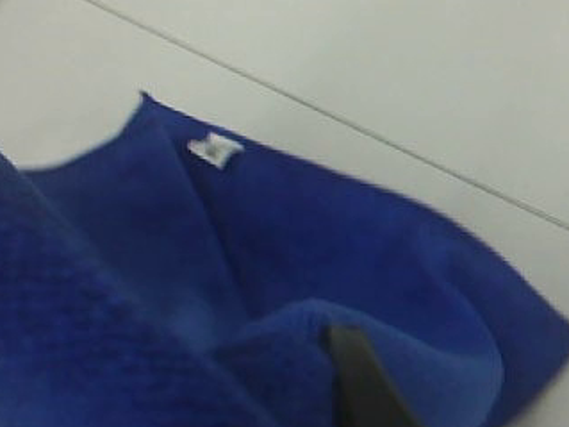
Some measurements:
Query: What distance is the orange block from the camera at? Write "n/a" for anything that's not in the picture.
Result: n/a
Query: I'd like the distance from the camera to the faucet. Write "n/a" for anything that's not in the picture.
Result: n/a
Query: What depth does the camera see pixel (191, 163) at?
Result: 22.7 inches
